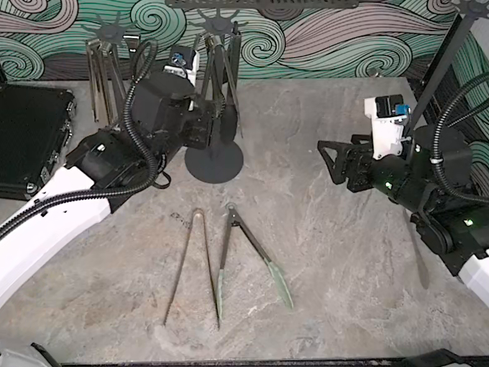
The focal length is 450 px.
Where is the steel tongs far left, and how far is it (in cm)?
(99, 50), 73.3 cm
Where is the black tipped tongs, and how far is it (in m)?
(230, 115), 0.865 m
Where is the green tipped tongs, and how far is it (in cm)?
(232, 217), 96.0 cm
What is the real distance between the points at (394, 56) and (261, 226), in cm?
62.1
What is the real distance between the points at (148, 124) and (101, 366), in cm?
53.4
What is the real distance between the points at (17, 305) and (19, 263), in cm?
50.3
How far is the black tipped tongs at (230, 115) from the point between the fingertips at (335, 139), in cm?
20.4
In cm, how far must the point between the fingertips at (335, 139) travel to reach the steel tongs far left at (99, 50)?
41.9
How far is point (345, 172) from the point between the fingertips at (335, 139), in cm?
9.3
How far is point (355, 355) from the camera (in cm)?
80.2
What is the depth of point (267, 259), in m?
0.900
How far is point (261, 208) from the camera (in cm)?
99.3
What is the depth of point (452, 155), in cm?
53.4
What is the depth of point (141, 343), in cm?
82.0
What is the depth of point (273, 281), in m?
0.884
